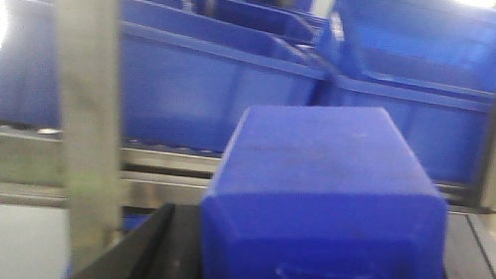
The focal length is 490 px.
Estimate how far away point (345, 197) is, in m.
0.081
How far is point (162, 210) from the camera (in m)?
0.111
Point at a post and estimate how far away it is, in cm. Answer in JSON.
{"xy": [87, 10], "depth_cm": 53.8}
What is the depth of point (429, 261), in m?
0.082
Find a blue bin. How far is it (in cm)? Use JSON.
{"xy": [322, 201], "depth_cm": 8.1}
